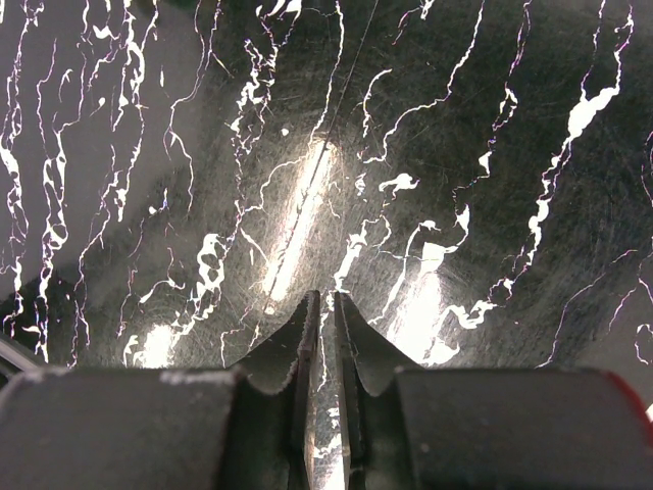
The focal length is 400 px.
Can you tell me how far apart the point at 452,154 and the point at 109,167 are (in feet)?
0.844

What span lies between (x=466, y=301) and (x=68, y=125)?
328 mm

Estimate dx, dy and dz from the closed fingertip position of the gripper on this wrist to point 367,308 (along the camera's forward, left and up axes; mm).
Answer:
(113, -26, -20)

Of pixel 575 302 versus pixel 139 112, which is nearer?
pixel 575 302

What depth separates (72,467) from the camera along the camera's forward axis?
30 millimetres

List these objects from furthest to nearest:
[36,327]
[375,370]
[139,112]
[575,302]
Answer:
[36,327] > [139,112] > [575,302] > [375,370]

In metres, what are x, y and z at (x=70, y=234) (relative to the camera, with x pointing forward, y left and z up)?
(0.340, 0.223, 0.013)

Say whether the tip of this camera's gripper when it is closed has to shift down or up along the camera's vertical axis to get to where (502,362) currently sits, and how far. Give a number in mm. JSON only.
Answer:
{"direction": "down", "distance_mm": 49}

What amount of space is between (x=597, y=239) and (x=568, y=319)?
0.047 meters

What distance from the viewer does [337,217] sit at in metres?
0.257

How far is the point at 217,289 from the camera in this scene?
30.0cm

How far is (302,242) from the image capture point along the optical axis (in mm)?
269

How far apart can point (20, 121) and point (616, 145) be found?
1.414ft

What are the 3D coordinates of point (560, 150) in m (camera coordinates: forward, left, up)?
(0.209, -0.121, 0.052)

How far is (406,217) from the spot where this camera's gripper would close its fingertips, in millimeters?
112

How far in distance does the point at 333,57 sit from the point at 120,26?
16.4 centimetres

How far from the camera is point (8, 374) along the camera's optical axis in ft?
1.341

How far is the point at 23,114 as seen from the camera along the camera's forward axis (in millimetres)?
330

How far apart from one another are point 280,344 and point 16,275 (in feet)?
1.308

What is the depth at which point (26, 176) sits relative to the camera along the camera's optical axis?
34.4 cm

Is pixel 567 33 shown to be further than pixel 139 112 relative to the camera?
No

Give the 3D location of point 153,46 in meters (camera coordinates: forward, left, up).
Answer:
(0.277, 0.124, 0.142)

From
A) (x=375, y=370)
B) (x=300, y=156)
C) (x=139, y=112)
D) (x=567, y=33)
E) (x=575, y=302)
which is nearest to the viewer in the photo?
(x=375, y=370)

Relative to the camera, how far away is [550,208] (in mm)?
216

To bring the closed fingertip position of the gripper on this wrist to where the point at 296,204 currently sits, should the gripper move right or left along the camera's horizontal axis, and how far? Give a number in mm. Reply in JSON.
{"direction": "left", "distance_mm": 21}

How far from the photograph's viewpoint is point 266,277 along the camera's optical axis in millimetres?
283

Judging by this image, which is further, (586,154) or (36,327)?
(36,327)
